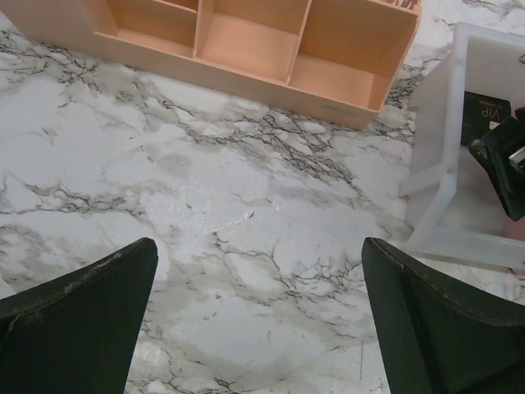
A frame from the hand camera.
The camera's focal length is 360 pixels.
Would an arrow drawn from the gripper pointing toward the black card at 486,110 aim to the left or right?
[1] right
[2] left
1
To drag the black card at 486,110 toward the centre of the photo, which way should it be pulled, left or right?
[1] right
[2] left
2
